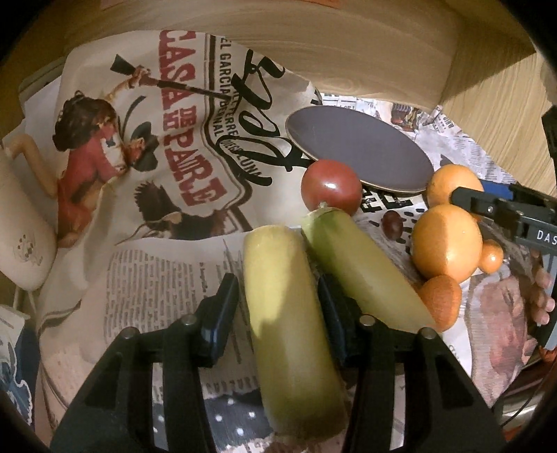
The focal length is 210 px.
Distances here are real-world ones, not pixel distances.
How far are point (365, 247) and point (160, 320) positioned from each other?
120mm

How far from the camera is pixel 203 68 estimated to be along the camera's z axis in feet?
0.55

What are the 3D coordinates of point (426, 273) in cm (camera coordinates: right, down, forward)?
(10.6, 3.4, 12.3)

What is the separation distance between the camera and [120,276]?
0.11 metres

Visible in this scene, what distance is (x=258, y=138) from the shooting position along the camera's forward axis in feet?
0.81

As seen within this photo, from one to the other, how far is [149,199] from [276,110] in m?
0.21

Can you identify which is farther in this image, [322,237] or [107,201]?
[107,201]

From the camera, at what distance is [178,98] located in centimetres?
18.2

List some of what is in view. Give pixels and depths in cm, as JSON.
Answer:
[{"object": "printed poster sheet", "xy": [157, 157], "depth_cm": 19.7}, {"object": "red apple", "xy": [331, 188], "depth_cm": 14.5}, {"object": "pale yellow-green banana", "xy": [289, 321], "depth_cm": 8.1}]

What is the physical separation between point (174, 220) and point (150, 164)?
0.09 meters

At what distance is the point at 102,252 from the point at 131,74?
0.17 m

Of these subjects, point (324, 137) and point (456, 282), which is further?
point (324, 137)

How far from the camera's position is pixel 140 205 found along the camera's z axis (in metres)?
0.16

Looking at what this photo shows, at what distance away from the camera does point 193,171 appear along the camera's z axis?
0.19 meters

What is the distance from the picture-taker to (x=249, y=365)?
0.09 metres

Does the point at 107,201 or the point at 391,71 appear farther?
the point at 391,71

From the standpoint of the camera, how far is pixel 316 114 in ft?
0.88

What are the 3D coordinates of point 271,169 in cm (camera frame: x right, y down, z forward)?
(-0.7, -5.3, 20.3)
